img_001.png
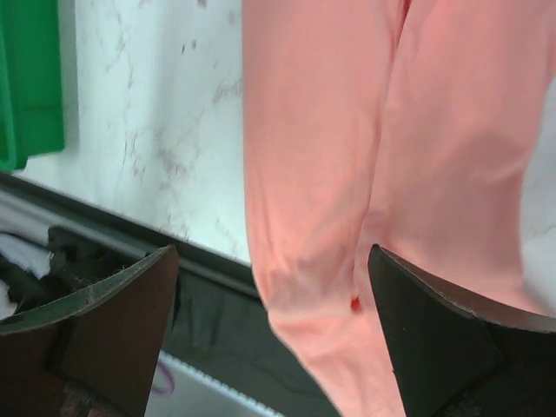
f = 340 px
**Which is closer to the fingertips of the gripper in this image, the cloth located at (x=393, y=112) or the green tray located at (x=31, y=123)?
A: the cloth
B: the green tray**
A

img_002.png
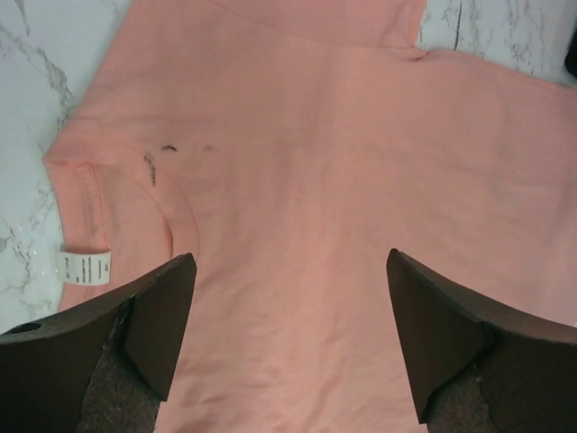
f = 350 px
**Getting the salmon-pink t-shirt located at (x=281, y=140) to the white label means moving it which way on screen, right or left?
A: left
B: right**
A

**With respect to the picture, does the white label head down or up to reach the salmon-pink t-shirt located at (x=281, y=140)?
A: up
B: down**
A

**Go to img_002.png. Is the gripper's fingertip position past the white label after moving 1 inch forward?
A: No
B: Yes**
A

